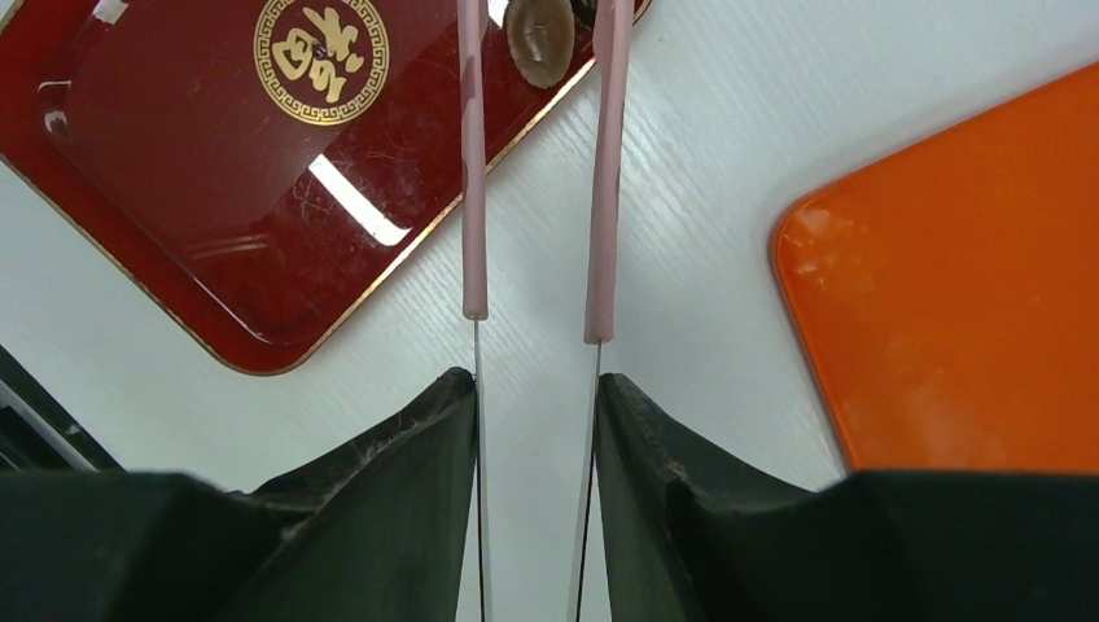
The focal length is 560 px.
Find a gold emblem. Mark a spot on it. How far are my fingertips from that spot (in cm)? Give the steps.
Where the fingertips would meet: at (535, 377), depth ≈ 14.9 cm
Gold emblem: at (322, 46), depth ≈ 21.9 cm
Ahead = object depth − fingertip depth = 21.9 − 14.9 = 7.0 cm
Right of the fingertips ≈ -8.6 cm
Down from the fingertips ≈ -12.2 cm
Total distance = √(ahead² + right² + down²) = √(7.0² + (-8.6)² + (-12.2)²) = 16.5 cm
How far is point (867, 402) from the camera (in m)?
0.235
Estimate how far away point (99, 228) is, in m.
0.228
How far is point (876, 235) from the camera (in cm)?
22.0
